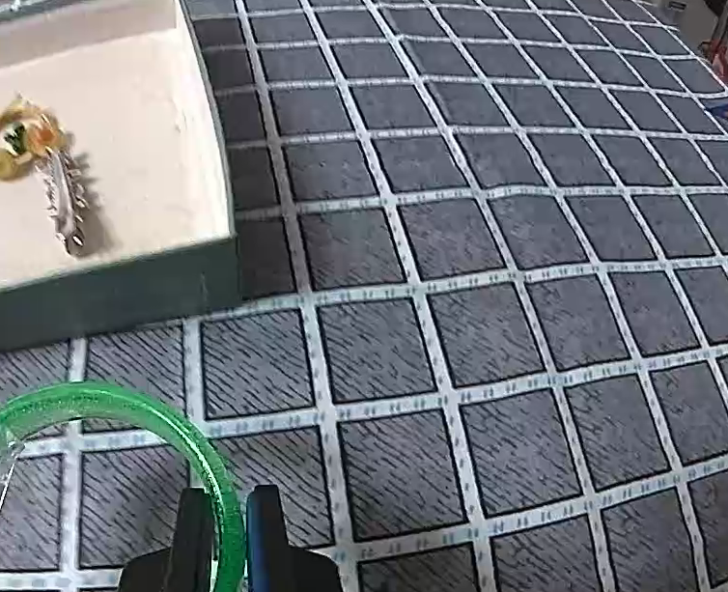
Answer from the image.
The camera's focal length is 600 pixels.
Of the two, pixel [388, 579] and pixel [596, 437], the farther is pixel [596, 437].
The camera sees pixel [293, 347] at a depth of 7in.
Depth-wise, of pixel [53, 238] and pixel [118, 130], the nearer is pixel [53, 238].
